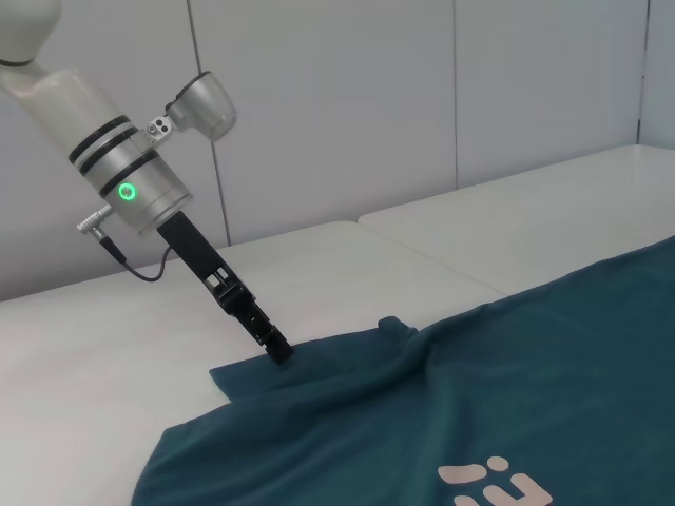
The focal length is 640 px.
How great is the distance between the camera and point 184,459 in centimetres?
44.6

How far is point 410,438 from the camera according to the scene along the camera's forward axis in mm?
447

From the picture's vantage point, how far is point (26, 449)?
1.612 feet

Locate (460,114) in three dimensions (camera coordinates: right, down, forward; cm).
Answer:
(18.3, -22.2, 100.5)

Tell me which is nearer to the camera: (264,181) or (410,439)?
(410,439)

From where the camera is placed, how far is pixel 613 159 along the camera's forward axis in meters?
1.105

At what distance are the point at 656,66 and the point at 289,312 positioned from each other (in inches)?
32.74

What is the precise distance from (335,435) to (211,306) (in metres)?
0.294

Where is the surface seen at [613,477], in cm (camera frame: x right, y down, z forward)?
(16.6, 13.7, 39.8)

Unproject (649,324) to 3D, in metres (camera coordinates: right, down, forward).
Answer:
(0.269, 0.060, 0.569)

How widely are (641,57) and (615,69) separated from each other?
64 mm

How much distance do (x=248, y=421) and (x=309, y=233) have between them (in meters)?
0.463

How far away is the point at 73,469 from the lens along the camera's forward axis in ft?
1.522

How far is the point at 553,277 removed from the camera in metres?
0.687

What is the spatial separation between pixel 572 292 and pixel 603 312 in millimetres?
46

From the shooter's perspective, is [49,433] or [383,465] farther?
[49,433]

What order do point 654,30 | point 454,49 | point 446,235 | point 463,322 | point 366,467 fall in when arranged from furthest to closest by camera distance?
point 654,30
point 454,49
point 446,235
point 463,322
point 366,467

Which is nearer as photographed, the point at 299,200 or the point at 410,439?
the point at 410,439

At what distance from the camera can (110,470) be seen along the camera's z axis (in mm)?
459

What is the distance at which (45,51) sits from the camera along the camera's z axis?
0.740 meters

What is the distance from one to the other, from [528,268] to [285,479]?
0.405 meters

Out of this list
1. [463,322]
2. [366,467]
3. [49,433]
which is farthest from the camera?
[463,322]

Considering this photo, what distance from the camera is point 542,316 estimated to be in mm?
598
